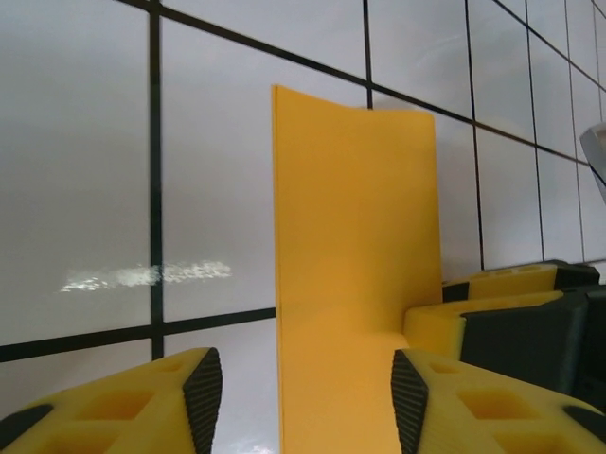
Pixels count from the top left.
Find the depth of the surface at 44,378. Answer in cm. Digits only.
9.4
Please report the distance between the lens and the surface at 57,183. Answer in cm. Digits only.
9.8
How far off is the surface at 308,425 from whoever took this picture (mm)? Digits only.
144
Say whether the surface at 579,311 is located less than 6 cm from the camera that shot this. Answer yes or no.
no
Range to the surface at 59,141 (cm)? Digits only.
9.9
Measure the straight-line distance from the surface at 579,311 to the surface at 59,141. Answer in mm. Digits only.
162
